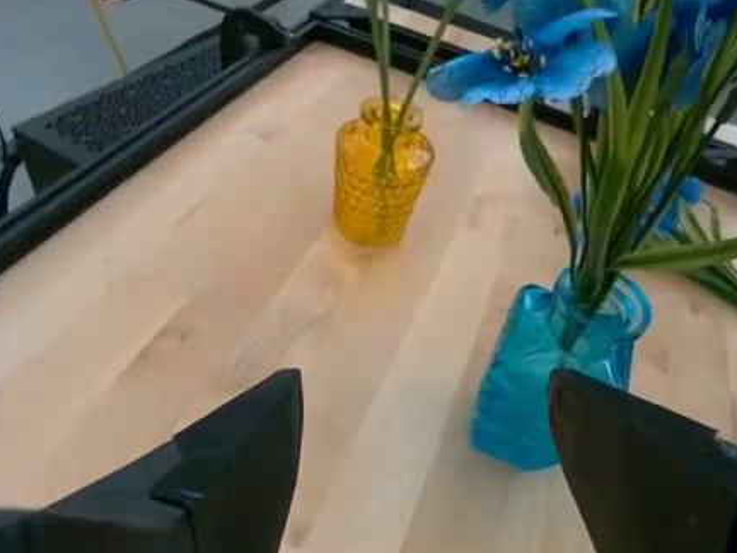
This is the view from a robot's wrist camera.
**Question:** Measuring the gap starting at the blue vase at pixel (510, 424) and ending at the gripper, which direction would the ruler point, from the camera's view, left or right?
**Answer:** Left

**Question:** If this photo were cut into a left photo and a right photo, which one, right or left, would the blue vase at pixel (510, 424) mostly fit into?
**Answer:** Right

